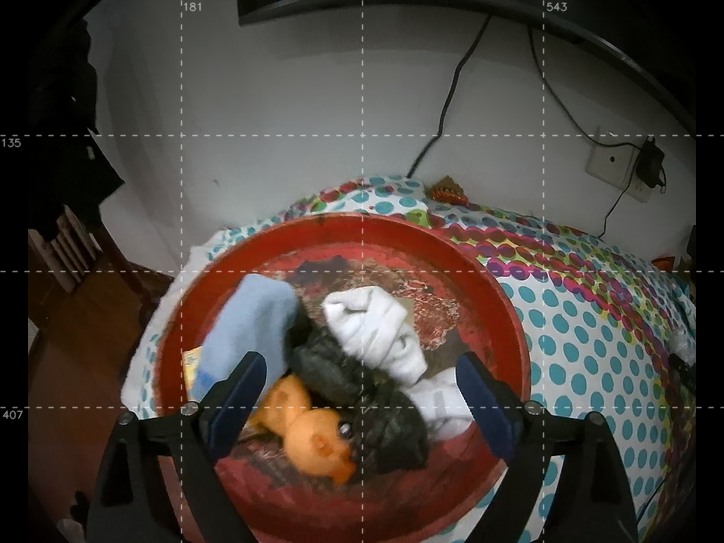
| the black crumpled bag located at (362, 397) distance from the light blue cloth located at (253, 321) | 7.8 cm |
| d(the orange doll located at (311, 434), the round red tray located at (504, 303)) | 18.8 cm |
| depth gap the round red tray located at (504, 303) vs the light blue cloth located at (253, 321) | 6.1 cm |
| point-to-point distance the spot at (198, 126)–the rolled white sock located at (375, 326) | 58.3 cm |
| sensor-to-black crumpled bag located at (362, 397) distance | 13.8 cm |
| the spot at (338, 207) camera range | 33.7 cm |
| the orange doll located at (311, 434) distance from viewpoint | 12.9 cm |
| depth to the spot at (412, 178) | 39.8 cm |
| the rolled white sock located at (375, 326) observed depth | 15.1 cm |
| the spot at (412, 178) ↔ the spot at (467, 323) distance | 26.9 cm |
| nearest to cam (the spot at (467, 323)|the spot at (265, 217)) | The spot at (467, 323) |
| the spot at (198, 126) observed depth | 40.7 cm |
